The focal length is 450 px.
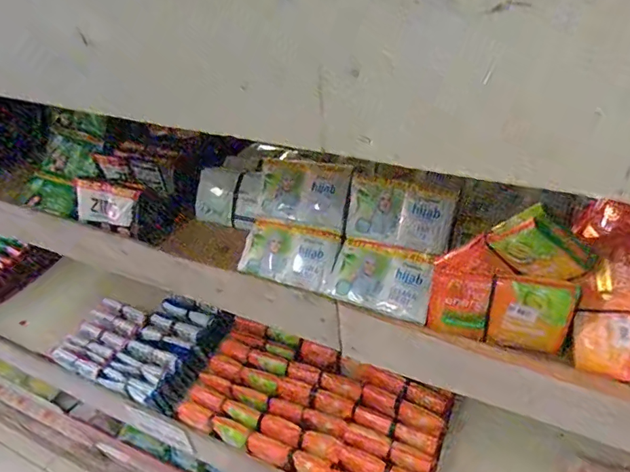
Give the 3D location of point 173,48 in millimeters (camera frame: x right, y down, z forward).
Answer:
(-152, -203, 496)

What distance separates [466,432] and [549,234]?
1.184 ft

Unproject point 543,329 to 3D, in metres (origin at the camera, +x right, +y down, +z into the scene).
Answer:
(0.166, 0.068, 0.323)

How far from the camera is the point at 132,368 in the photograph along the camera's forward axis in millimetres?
624

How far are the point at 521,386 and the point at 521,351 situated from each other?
0.111 ft

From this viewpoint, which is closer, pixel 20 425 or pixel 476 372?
pixel 476 372

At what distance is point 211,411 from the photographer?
550 millimetres

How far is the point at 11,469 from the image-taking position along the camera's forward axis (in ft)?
4.08

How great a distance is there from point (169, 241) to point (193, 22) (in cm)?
24.1

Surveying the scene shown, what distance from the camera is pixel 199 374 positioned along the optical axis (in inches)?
24.68

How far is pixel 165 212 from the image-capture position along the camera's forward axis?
1.613ft

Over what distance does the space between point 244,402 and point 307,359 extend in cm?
9.8

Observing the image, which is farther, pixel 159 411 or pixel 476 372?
pixel 159 411

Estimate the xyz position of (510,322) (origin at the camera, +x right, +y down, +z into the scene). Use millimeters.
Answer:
(146, 65, 332)

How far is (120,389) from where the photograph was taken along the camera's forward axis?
0.61 meters

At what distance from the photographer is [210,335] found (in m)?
0.65

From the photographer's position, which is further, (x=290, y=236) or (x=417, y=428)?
(x=417, y=428)

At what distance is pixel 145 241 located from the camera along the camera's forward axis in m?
0.49

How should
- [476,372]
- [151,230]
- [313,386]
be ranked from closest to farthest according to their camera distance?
[476,372] → [151,230] → [313,386]

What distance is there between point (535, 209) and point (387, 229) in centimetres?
12.4

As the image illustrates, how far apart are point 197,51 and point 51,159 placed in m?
0.23

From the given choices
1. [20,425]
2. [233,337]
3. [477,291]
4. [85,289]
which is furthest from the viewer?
[20,425]

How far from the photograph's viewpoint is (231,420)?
1.773ft
